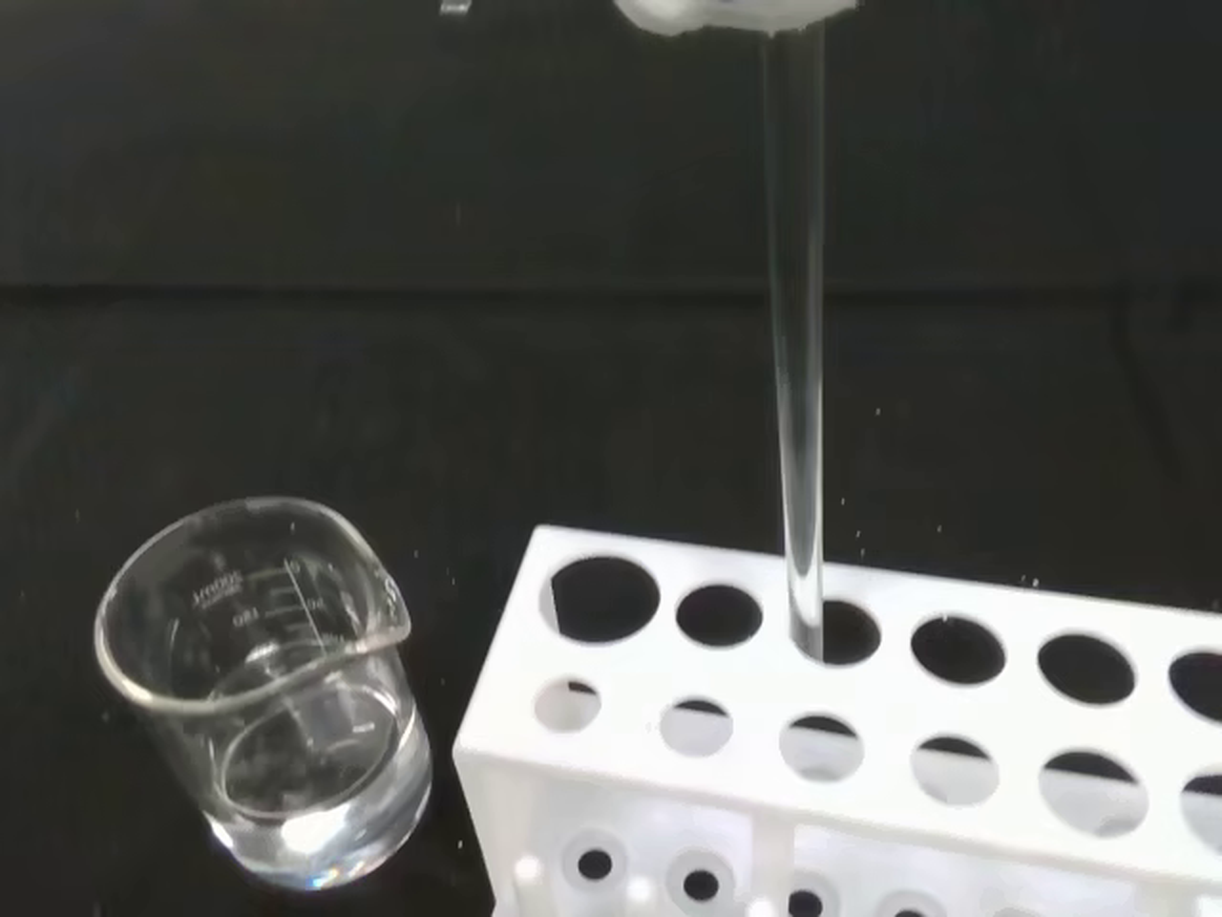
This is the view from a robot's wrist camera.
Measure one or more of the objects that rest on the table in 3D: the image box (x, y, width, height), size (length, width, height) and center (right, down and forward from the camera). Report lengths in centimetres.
1. glass beaker: [95, 499, 337, 391], [6.9, 6.5, 10.1], [-9.0, 6.9, 32.6] cm

